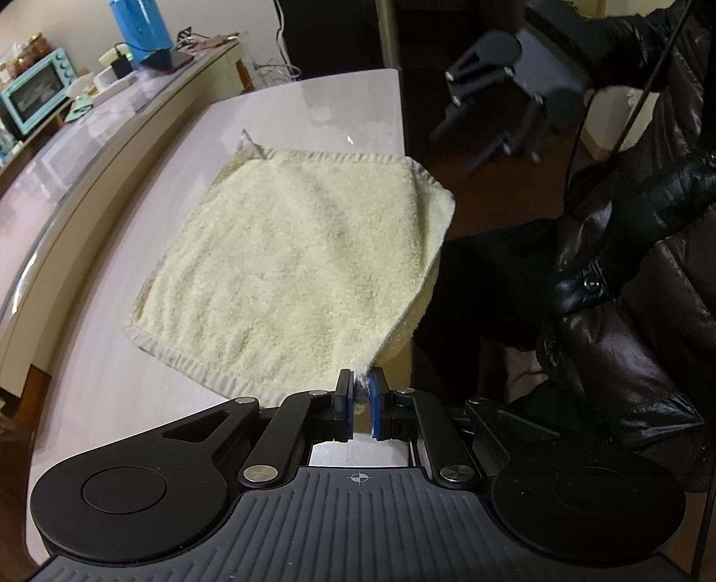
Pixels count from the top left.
The range from the camera to the spot at pixel x=321, y=327 is 23.4 centimetres.
The range from the camera to the spot at pixel x=331, y=229 is 28.6 centimetres.
The range from the camera to the spot at pixel x=613, y=332 is 22.4 centimetres.
The range from the camera to the spot at pixel x=129, y=108 is 43.3 centimetres.
The range from the camera to the spot at pixel x=223, y=292 is 25.8 centimetres.
The range from the camera to the spot at pixel x=350, y=289 is 24.8 centimetres.
The camera is separated from the spot at pixel x=426, y=261 by 25.3 centimetres.
The vector from the spot at pixel x=426, y=261 to the spot at pixel x=129, y=108 has a length of 59.4 centimetres.
